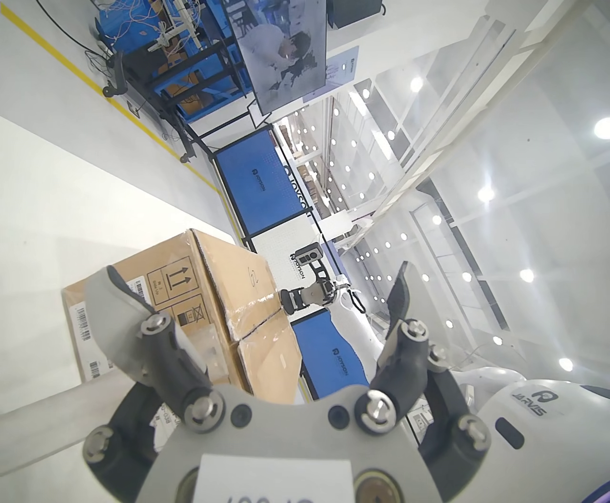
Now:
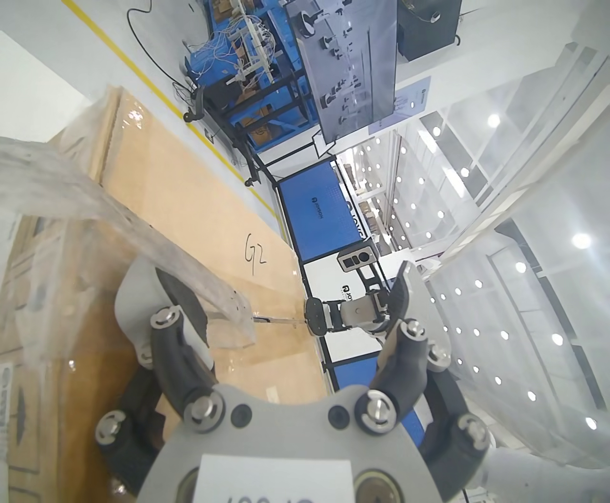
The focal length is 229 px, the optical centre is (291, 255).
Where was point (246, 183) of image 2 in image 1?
[181, 159]
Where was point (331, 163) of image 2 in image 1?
[269, 131]
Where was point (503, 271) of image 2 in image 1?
[422, 224]
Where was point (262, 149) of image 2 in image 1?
[193, 119]
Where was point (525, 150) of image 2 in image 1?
[440, 117]
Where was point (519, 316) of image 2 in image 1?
[436, 260]
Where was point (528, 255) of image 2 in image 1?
[442, 209]
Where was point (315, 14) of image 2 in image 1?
out of view
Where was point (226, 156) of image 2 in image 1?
[155, 131]
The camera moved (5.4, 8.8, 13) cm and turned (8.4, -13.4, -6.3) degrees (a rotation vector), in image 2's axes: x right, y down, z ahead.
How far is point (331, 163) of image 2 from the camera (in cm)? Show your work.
Same point in image 1: (269, 131)
Lens distortion: small
Corrected for the turn = (269, 131) rotated by (-8.4, 13.4, 6.3) degrees = (334, 172)
Parallax in y = 172 - 163 = 9 px, too small to triangulate
Depth: about 362.3 cm
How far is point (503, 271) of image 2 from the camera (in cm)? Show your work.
Same point in image 1: (422, 224)
Lens distortion: too large to triangulate
Depth: about 441.9 cm
